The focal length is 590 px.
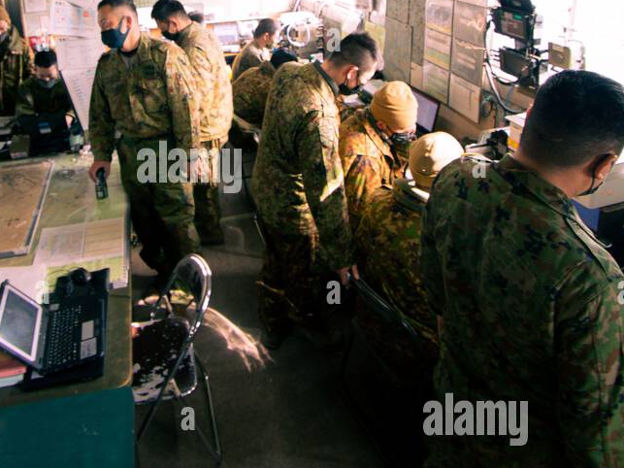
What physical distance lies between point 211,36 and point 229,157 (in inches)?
46.9

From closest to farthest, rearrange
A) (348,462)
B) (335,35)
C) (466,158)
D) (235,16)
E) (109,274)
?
(466,158) < (109,274) < (348,462) < (335,35) < (235,16)

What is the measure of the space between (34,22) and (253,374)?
5199 millimetres

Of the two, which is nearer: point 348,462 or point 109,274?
point 109,274

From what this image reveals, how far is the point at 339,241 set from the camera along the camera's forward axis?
2.70 m

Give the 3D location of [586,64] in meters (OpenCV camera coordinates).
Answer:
(1.34, -0.86, 3.32)

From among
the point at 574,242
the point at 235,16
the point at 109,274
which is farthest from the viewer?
the point at 235,16

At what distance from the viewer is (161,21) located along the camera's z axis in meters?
3.87

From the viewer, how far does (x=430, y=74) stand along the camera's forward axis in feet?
15.3

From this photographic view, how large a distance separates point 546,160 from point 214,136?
2.73 meters

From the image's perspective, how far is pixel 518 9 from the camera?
3.21 meters

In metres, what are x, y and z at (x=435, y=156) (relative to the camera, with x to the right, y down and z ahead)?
(0.50, -0.33, 2.66)

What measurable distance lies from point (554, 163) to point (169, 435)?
201 cm

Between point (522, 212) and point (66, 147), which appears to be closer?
point (522, 212)

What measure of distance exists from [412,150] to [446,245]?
1138 millimetres

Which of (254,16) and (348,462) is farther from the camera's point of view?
(254,16)

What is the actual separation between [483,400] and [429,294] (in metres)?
0.36

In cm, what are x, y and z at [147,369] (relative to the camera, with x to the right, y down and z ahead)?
(-66, 54, 230)

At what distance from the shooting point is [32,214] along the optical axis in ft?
8.77

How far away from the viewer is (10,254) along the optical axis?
2.33m

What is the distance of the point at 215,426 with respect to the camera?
2717 millimetres

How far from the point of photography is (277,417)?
112 inches

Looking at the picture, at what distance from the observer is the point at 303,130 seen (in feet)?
8.61
